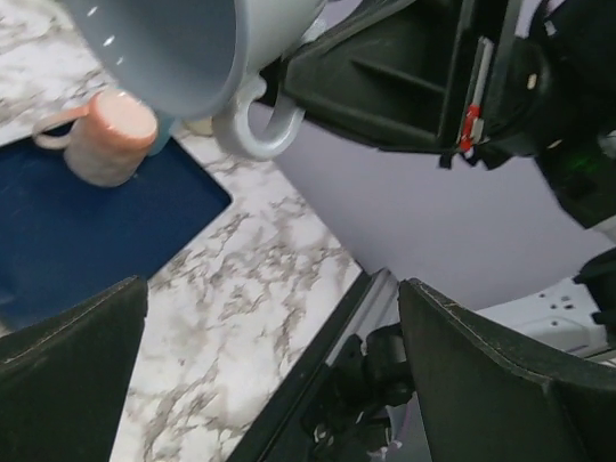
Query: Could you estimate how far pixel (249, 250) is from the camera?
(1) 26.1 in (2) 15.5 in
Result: 1
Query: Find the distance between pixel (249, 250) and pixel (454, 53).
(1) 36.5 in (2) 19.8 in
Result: 2
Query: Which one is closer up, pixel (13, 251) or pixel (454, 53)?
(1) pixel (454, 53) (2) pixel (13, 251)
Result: 1
